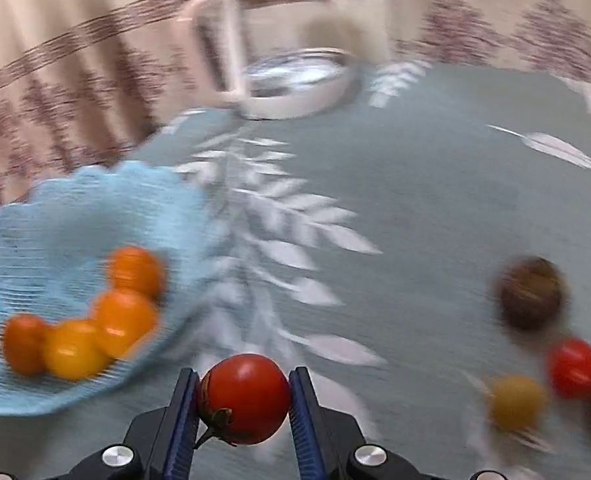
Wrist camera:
Question: How far away from the viewer does point (397, 168) sit, in cm? Roughly is fine.
Answer: About 32cm

Question: How do point (387, 292) and point (209, 161) compare, which is closer to the camera?
Answer: Point (387, 292)

Question: How far is point (315, 449) away from point (536, 412), in cm? Roughly is fine.
Answer: About 12cm

